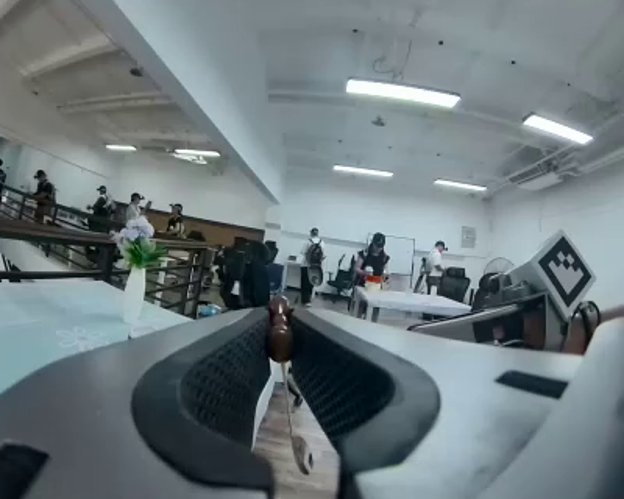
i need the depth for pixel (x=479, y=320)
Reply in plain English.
Close to 193 millimetres.
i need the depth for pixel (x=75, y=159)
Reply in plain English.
Close to 3846 millimetres.
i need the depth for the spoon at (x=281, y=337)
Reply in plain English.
Close to 109 millimetres.
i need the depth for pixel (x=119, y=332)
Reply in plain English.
Close to 649 millimetres.
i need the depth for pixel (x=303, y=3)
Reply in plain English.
Close to 1665 millimetres.
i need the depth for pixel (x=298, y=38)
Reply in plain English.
Close to 2166 millimetres.
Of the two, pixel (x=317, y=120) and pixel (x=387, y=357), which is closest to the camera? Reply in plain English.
Pixel (x=387, y=357) is in front.
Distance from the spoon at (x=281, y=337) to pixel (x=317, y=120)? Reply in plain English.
Estimated: 4431 millimetres.
